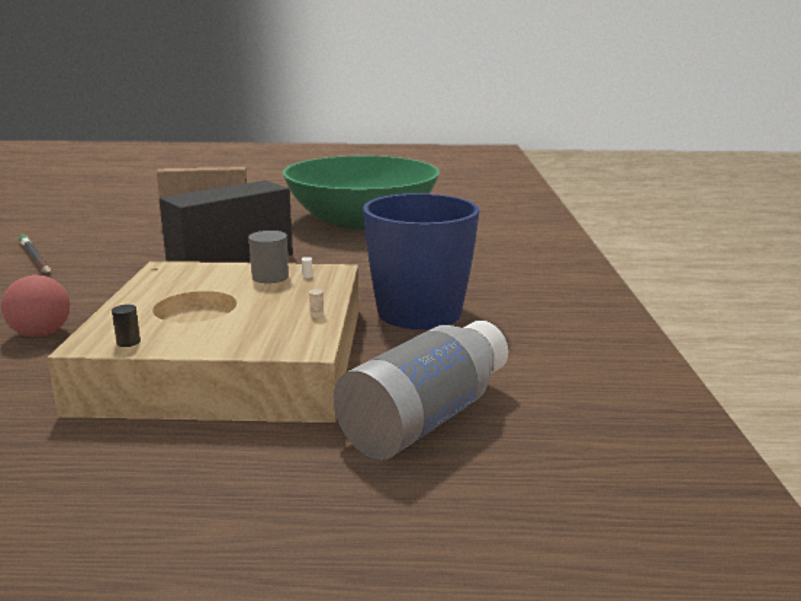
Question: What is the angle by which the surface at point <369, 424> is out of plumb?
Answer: 0°.

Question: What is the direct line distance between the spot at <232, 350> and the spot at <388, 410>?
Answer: 9.6 centimeters.

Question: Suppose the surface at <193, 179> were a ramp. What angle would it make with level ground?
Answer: 90°.

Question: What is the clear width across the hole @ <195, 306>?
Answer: 4.8 centimeters.

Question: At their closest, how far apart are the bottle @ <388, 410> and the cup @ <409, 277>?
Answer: 5.9 centimeters.

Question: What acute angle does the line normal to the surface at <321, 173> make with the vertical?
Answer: 64°.

